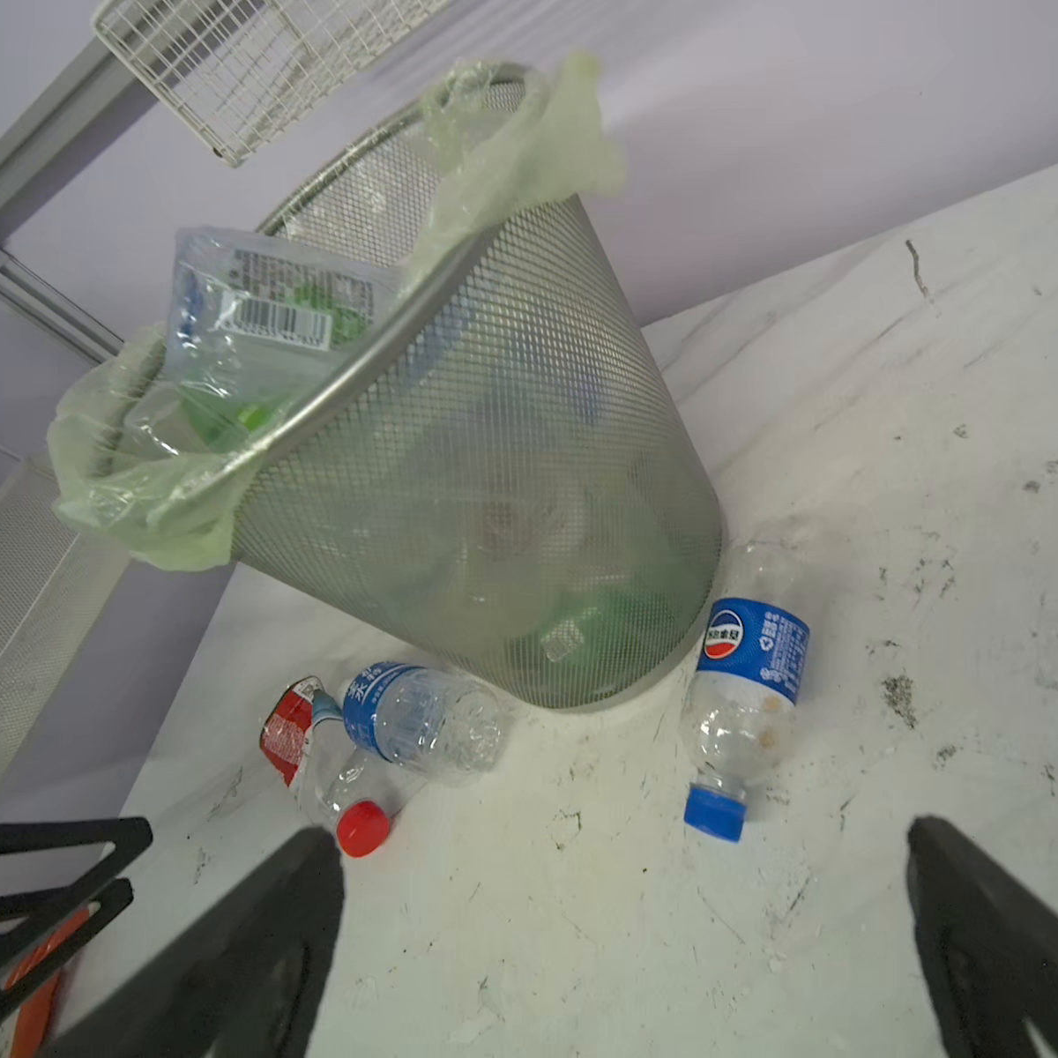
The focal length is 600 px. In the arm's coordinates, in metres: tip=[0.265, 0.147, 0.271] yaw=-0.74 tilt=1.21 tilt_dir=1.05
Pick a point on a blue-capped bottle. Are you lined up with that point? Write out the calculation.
Blue-capped bottle: at (745, 685)
Where the gripper would land, going straight down: (896, 964)
Offset right in the image ≈ -0.033 m
Offset up in the image ≈ 0.109 m
Image right, in the arm's axes = (cos(yaw), sin(yaw)) = (cos(-0.74), sin(-0.74)) = (0.738, -0.674)
Image up, in the arm's axes = (-sin(yaw), cos(yaw)) = (0.674, 0.738)
Move = offset right × image right + offset up × image up = -0.033 × (0.738, -0.674) + 0.109 × (0.674, 0.738) = (0.049, 0.103) m
New position = tip + move = (0.265, 0.147) + (0.049, 0.103) = (0.314, 0.250) m
Length of the move = √(0.049² + 0.103²) = 0.114 m
Lined up (within 0.02 m)? 0.114 ≥ 0.02, so no
